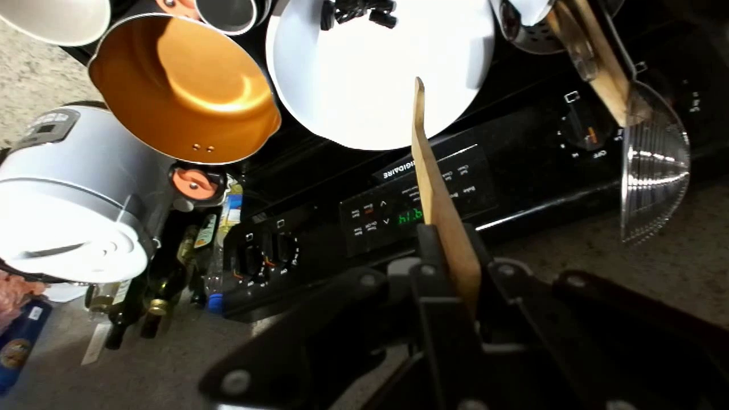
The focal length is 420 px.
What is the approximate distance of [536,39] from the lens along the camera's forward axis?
43.6cm

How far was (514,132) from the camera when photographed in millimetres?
540

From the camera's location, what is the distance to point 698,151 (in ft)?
1.397

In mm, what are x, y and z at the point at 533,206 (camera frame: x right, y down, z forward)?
(196, 2, 493)

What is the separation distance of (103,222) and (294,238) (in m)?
0.298

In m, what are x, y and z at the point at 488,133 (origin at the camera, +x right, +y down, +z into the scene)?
(0.161, -0.096, 0.560)

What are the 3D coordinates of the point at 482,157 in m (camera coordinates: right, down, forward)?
(0.151, -0.063, 0.549)

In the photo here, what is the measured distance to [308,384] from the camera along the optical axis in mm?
87

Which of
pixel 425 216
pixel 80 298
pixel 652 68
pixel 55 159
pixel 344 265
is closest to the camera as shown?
pixel 425 216

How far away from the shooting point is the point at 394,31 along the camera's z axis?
61.2 cm

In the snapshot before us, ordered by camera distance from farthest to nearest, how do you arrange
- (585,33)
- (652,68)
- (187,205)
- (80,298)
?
1. (80,298)
2. (187,205)
3. (652,68)
4. (585,33)

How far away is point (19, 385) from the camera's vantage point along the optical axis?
119.8 centimetres

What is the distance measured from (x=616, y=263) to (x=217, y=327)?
707 mm

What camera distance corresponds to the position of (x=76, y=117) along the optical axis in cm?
71.1

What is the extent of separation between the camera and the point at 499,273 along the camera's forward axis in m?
0.126

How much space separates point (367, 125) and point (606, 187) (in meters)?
0.327

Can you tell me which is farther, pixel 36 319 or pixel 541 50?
pixel 36 319

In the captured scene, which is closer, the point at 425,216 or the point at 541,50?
the point at 425,216

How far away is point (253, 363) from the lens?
8.9 centimetres

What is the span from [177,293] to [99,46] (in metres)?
0.590

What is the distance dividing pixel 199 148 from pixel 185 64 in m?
0.131

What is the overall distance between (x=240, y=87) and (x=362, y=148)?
0.234m
